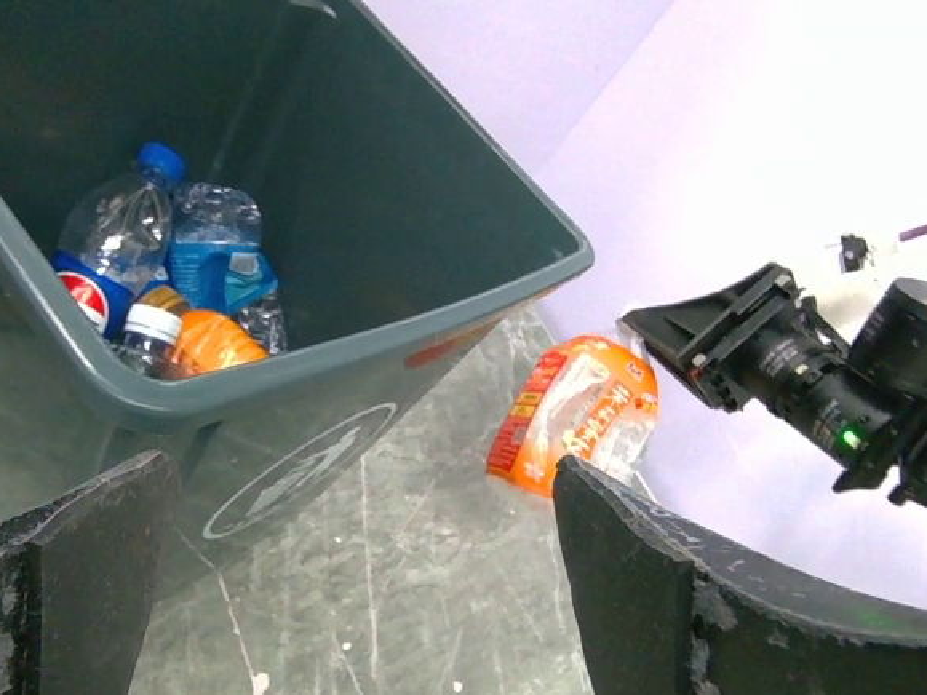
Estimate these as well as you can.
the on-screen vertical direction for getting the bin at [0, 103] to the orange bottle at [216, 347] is down
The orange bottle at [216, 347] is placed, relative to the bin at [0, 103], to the right in this shot.
